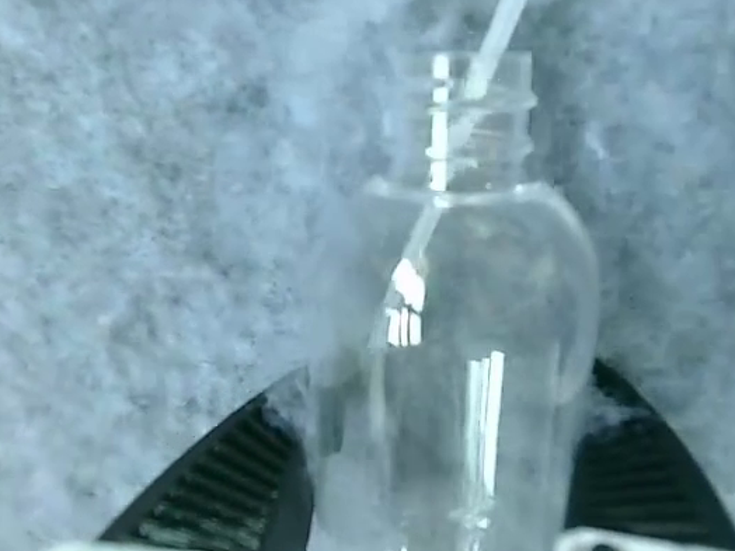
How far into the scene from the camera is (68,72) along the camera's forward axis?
0.09 m

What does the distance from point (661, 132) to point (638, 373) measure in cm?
4.3

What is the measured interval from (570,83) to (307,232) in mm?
45

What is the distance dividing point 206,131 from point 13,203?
0.109 feet

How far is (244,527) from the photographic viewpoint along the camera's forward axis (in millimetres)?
89

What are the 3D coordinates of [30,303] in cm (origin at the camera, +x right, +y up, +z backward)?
(-5.6, -0.5, -10.7)

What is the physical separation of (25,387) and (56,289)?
22 millimetres

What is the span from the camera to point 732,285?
0.10 meters

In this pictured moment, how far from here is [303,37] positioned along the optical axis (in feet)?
0.29

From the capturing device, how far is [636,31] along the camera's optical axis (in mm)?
87

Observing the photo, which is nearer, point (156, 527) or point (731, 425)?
point (156, 527)

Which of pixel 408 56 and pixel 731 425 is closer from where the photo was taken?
pixel 408 56

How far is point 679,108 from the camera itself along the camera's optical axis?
92mm

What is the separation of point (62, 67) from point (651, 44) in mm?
82

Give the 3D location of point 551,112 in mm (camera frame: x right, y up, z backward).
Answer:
(27, 24, -92)

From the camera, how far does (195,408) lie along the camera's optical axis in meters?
0.12

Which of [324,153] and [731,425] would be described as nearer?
[324,153]

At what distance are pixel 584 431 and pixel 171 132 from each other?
0.263ft

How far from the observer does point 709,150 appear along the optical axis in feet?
0.31

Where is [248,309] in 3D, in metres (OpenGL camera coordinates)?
(-0.020, -0.006, -0.107)

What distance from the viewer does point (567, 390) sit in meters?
0.11
